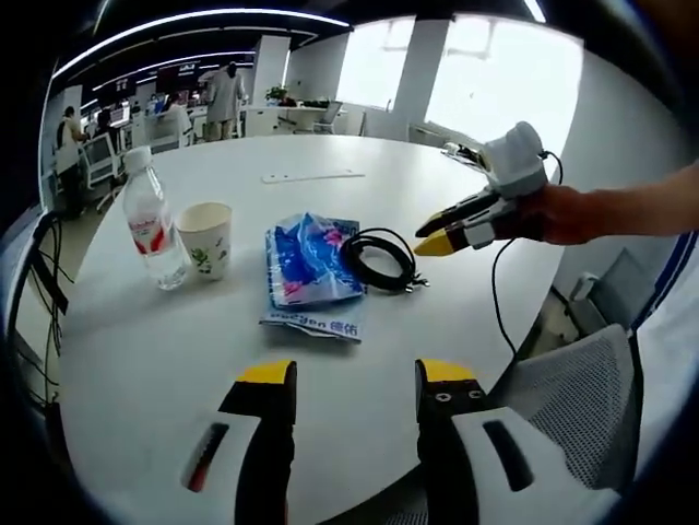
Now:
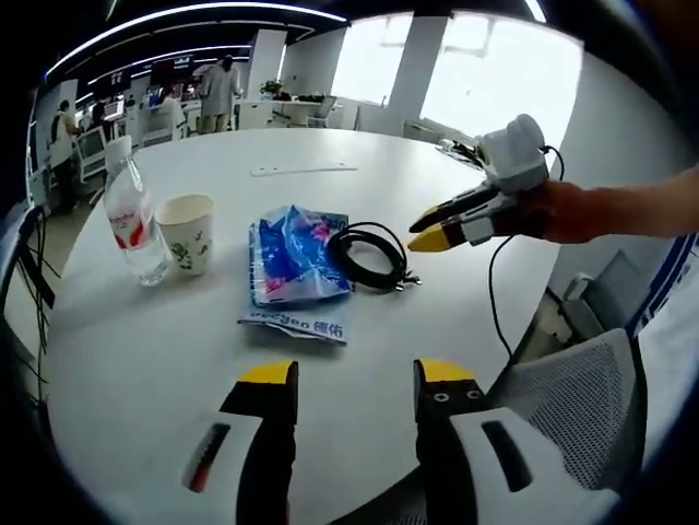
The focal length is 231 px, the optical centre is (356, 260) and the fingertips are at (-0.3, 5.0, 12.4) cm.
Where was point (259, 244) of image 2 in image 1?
[275, 250]
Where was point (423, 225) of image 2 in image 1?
[428, 230]
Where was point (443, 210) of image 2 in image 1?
[447, 216]
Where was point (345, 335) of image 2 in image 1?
[360, 333]
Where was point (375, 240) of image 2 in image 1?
[385, 245]
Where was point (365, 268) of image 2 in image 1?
[376, 272]
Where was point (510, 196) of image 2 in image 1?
[510, 201]
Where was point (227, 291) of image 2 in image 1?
[246, 294]
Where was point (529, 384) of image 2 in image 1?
[533, 379]
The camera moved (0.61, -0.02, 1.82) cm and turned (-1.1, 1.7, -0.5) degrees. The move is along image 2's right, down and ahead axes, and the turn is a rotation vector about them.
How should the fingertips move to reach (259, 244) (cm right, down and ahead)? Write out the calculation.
Match in image 1: (275, 250)
Lens distortion: small
With the camera's turn undone = (275, 250) rotated by (1.1, -1.7, 0.5) degrees = (267, 245)
Shift in x = 267 - 259 = 8 px, too small to triangulate
Depth by eye ~ 26.5 cm
Right of the camera ~ -11.9 cm
Down from the camera ~ -2.0 cm
Offset = (right, down, depth) - fingertips = (-11.9, -2.0, 26.5) - (-0.3, 5.0, 12.4) = (-11.6, -7.0, 14.1) cm
Between the fingers? no
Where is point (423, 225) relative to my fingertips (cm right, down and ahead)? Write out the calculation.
Match in image 1: (428, 230)
Lens distortion: small
With the camera's turn undone = (428, 230) rotated by (1.1, -1.7, 0.5) degrees = (421, 226)
Shift in x = 421 - 423 = -2 px, too small to triangulate
Depth by eye ~ 28.4 cm
Right of the camera ~ 8.5 cm
Down from the camera ~ -4.4 cm
Offset = (right, down, depth) - fingertips = (8.5, -4.4, 28.4) - (-0.3, 5.0, 12.4) = (8.8, -9.4, 16.0) cm
Between the fingers? no
